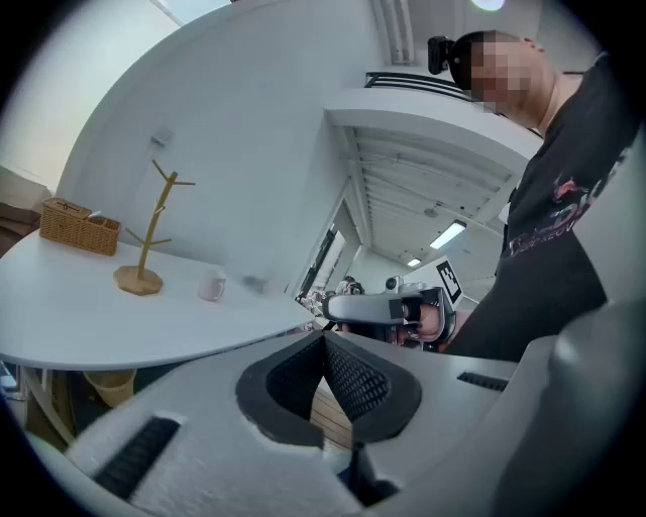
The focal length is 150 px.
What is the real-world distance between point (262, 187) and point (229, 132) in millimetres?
447

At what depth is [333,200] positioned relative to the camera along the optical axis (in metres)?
2.08

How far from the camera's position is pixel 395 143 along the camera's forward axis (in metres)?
1.45

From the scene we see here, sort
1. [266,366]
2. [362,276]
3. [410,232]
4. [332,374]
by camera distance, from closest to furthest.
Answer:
[266,366], [332,374], [410,232], [362,276]

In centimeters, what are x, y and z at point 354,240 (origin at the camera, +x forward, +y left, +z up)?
(415.0, -86.5, 45.7)

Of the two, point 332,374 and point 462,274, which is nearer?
point 332,374

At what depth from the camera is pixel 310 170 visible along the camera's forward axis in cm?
140.1

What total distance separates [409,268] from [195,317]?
4.76 meters

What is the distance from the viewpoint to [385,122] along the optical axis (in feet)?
3.35

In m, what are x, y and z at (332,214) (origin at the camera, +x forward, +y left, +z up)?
(2.180, -0.132, 0.626)

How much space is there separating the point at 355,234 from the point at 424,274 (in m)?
4.03

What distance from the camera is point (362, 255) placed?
171.28 inches

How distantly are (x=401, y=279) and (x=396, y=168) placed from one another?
220.5cm

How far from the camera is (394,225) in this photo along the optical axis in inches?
129.57

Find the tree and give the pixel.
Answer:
[149,237]

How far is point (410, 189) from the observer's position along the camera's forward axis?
2021mm

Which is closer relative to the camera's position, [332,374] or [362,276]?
[332,374]

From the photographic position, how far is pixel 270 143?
914 millimetres
